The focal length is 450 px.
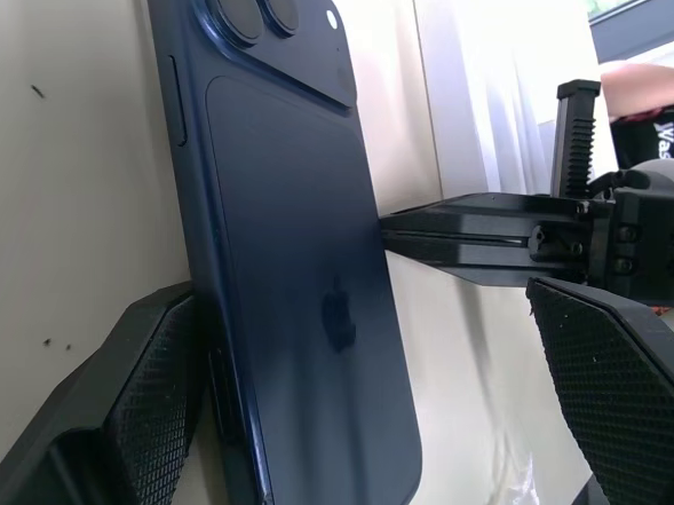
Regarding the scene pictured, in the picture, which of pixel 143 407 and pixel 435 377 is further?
pixel 435 377

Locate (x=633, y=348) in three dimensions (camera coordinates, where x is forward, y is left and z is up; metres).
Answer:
(0.065, -0.043, -0.014)

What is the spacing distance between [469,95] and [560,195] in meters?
0.057

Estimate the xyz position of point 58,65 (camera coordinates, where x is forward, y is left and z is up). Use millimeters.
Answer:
(81, 51, 34)

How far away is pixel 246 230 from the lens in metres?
0.089

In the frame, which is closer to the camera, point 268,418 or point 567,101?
point 268,418

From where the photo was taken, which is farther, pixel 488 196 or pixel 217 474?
pixel 488 196

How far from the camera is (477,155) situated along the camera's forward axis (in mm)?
189

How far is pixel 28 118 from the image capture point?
0.248 feet

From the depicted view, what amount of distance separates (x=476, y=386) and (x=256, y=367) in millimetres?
133

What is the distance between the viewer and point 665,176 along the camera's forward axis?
0.163m

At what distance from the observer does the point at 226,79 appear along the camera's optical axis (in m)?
0.092

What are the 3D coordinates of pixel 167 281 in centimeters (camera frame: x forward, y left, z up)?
(8.8, 3.3, -0.6)

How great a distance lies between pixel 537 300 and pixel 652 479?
42 mm

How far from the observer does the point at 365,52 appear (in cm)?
16.3

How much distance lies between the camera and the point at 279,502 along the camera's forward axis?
0.279ft

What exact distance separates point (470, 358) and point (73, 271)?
0.158m

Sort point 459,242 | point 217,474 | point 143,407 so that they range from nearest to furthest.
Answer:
1. point 143,407
2. point 217,474
3. point 459,242

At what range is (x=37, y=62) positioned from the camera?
0.258ft

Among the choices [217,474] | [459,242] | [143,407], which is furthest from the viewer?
[459,242]

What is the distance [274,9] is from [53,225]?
0.229 feet

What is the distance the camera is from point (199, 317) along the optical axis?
0.084 meters
